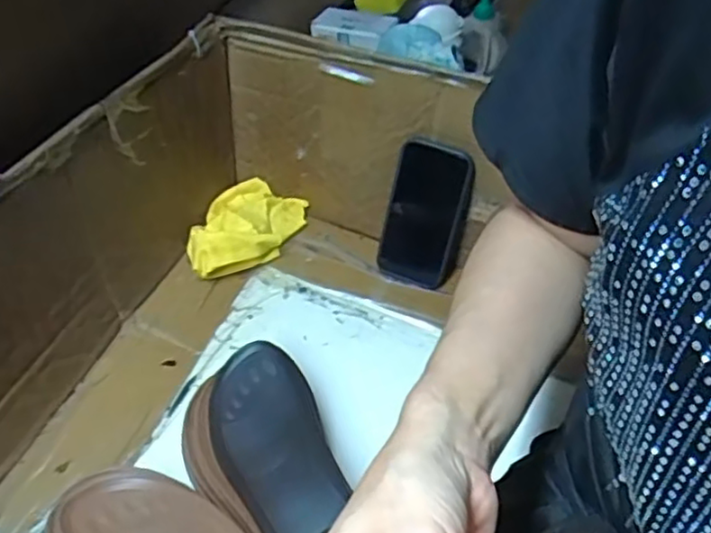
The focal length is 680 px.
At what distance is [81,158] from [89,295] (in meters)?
0.16

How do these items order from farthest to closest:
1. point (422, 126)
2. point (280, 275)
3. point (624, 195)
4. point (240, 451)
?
point (280, 275), point (422, 126), point (240, 451), point (624, 195)

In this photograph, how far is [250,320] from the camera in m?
0.76

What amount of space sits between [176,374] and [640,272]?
0.55 metres

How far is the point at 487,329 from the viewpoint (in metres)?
0.36

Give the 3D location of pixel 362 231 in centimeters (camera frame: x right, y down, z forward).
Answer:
(0.9, -4.2, 82.4)

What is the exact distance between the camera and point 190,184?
784 mm

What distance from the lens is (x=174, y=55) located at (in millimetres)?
652

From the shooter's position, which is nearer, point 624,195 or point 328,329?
point 624,195

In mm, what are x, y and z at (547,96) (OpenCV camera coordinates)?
(97, -85, 343)

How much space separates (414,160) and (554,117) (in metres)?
0.38

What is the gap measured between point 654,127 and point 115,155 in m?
0.53

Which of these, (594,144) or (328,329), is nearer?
(594,144)

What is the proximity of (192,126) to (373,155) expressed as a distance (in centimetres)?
20.0

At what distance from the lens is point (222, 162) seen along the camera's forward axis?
821 millimetres

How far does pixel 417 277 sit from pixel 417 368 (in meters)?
0.11

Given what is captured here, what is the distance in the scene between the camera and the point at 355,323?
754 millimetres

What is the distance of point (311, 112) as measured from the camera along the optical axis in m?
0.74

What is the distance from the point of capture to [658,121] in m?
0.26

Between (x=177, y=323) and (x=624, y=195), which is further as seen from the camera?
(x=177, y=323)

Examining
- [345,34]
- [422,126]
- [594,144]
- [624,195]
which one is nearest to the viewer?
[624,195]

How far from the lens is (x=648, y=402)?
26.7cm

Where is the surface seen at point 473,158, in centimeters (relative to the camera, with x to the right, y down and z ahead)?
(12.2, -11.2, 70.7)
